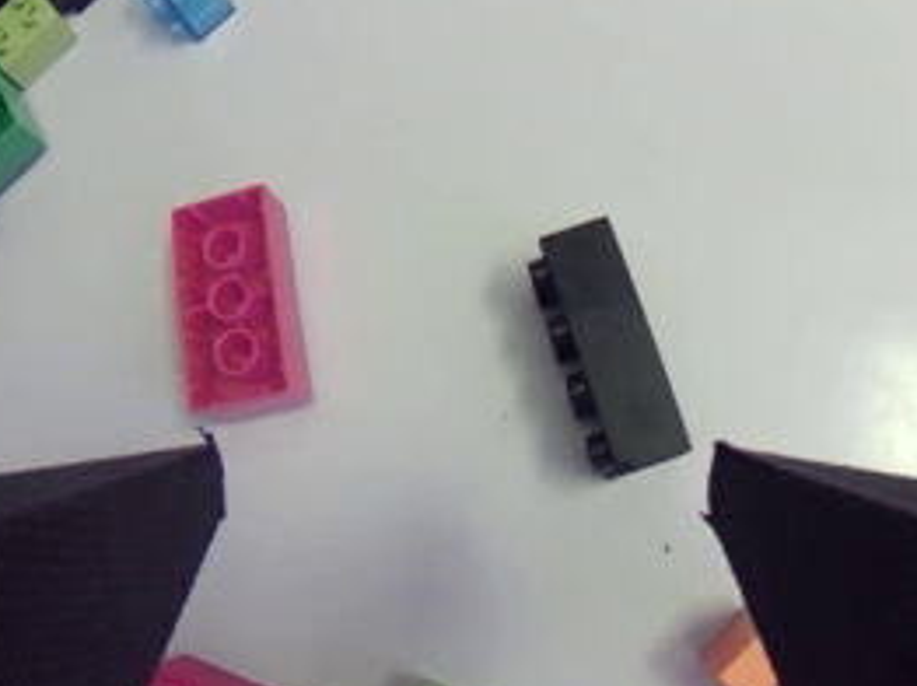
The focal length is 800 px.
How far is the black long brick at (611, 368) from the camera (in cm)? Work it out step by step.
True size ≈ 6.2 cm
Edge pixels: (564, 228), (644, 467)
Size in pixels = √((644 - 564)² + (467 - 228)²) = 252 px
Depth = focal length × true size / size in pixels = 800 × 6.2 / 252 = 19.7 cm
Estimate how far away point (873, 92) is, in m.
0.234
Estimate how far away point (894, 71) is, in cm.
23.6
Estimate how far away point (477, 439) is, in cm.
21.8
